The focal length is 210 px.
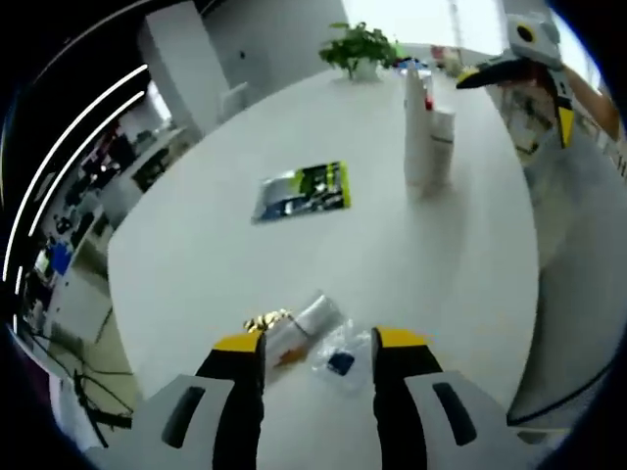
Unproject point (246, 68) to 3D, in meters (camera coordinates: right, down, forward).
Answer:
(-1.117, -2.588, 2.328)

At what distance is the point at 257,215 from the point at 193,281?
0.152 m

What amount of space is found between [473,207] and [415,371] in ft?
0.878

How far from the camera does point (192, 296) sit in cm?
26.7

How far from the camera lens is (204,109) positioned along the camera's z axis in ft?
6.746

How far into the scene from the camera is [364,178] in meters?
0.324

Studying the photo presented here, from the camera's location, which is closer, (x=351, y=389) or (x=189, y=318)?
(x=351, y=389)

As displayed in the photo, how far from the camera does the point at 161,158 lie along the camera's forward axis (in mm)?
2260

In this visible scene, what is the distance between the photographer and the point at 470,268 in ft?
0.619

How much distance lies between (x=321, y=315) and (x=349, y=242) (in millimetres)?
101

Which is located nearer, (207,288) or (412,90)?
(412,90)

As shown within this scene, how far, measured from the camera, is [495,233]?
0.200m

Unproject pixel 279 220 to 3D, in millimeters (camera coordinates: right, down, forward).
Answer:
(-58, -21, 313)

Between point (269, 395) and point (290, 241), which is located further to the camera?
point (290, 241)

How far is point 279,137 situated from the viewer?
0.523m

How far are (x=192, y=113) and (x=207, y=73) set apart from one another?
0.601 m

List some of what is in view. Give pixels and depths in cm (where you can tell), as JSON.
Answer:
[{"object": "gold cap", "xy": [279, 318]}, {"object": "white worktop", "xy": [196, 245], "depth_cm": 33.7}]

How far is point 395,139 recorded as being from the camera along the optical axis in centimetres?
38.0
